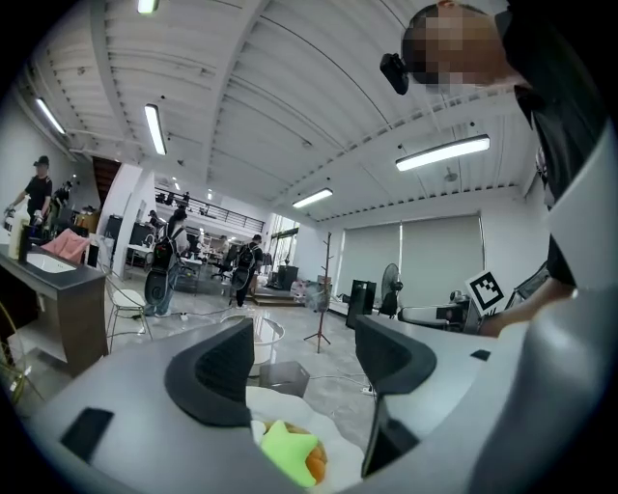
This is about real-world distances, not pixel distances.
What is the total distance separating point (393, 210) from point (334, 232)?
6.344 ft

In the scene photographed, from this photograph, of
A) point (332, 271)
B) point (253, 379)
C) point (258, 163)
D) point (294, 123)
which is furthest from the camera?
point (332, 271)

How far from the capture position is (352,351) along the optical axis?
1.79m

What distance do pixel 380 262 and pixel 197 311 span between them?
13.286 ft

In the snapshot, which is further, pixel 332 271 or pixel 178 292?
pixel 332 271

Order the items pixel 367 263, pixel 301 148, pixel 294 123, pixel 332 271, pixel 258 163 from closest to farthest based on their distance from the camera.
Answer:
pixel 294 123 → pixel 301 148 → pixel 258 163 → pixel 367 263 → pixel 332 271

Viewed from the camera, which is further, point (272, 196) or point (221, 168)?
point (272, 196)

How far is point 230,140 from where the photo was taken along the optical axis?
1.94 metres

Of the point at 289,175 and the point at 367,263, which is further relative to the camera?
the point at 367,263

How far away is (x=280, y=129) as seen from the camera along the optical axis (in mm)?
1719

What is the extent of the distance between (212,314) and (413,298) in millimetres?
3920

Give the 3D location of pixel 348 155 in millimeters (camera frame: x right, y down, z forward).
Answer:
(651, -1394, 1936)

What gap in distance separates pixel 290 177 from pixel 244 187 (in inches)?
56.20

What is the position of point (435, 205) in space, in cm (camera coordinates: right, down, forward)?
(274.6, -90.7, 240.5)

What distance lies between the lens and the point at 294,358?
147.8cm

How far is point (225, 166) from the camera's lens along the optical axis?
267.0 cm

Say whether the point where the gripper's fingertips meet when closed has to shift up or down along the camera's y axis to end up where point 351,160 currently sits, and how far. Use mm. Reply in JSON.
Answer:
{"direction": "up", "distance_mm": 1355}

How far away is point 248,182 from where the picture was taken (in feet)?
10.71

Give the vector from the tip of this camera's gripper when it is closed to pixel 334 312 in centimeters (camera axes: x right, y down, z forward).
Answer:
(84.1, 179.9, 382.1)

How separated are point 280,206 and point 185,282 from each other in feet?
10.75

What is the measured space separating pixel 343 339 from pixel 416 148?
319.2cm

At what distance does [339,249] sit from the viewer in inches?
172.04

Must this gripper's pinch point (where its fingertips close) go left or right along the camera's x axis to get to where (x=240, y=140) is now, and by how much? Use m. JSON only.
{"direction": "left", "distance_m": 1.056}

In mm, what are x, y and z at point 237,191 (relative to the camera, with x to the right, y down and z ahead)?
(-1836, -1528, 3587)

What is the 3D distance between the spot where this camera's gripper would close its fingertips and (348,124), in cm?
218.7

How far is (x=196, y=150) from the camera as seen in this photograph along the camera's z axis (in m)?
2.11

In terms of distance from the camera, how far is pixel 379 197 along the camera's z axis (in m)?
3.00
